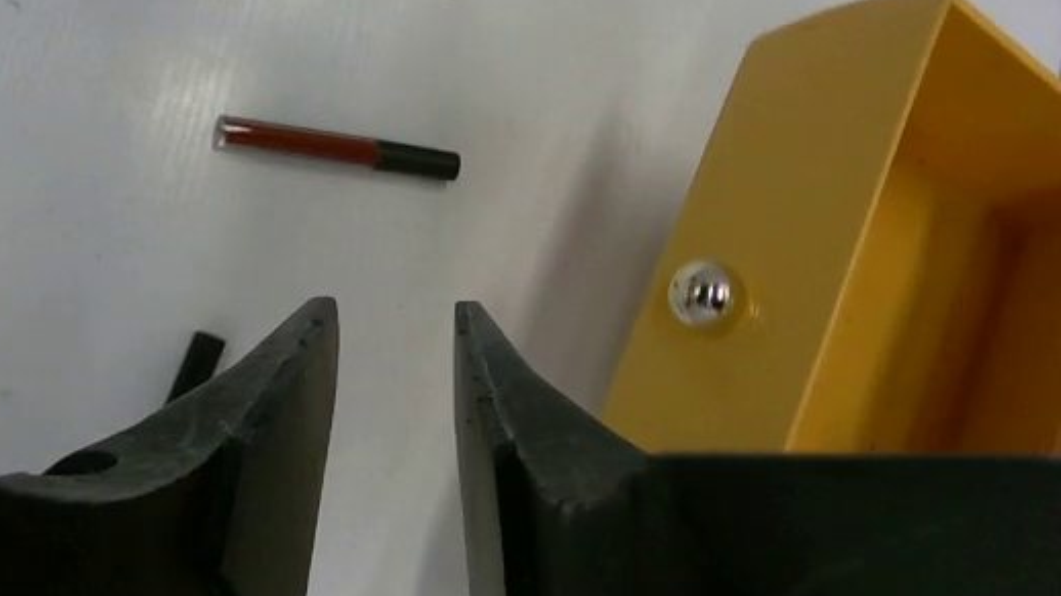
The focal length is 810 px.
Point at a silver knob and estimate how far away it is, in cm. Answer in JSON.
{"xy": [703, 302], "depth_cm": 24.0}
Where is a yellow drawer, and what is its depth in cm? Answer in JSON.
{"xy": [871, 201], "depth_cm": 21.8}
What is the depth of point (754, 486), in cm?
3.3
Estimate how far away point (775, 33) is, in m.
0.289
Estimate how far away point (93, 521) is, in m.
0.043
